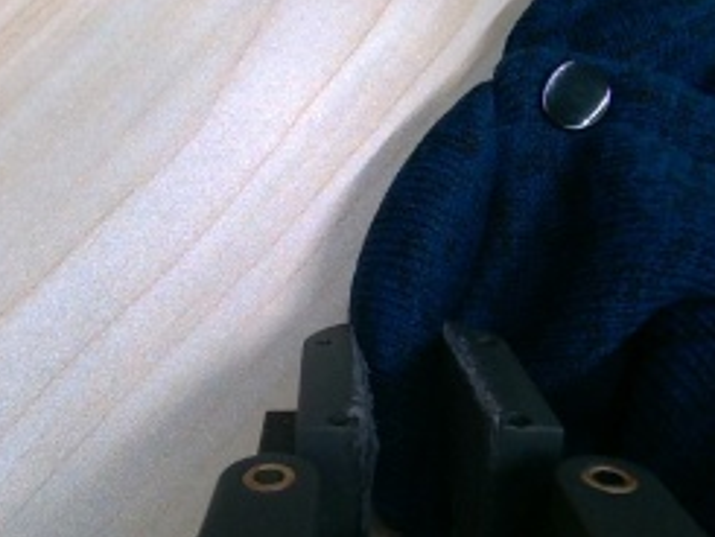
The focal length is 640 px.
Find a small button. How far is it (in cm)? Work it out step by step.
Location: (573, 94)
Edges: (576, 62), (576, 129)
Apparent span = 129 - 62 = 67 px
Physical span ≈ 1.0 cm
Depth = focal length * physical span / apparent span = 640 * 1.0 / 67 = 9.6 cm
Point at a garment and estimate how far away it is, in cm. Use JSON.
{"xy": [701, 249], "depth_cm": 8.5}
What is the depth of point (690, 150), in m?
0.091
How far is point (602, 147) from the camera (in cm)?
9.3
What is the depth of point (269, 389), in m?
0.114
